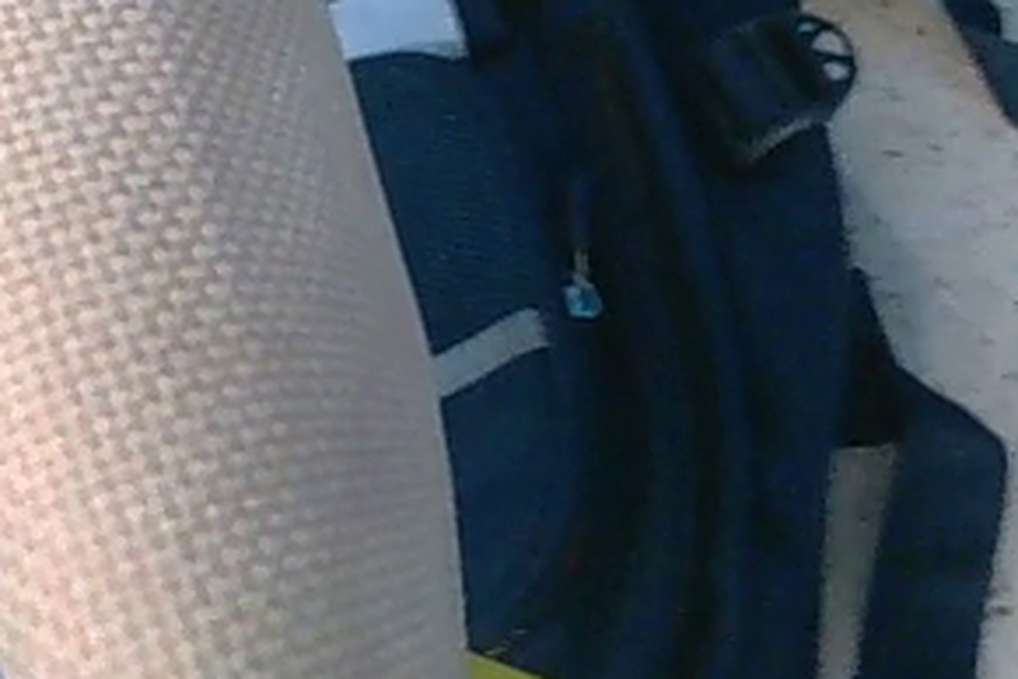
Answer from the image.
The bag at (x=599, y=82) lies at a distance from the buckle at (x=778, y=71) of about 4.1 centimetres.
The width across the buckle at (x=778, y=71) works out to 4.0 centimetres.
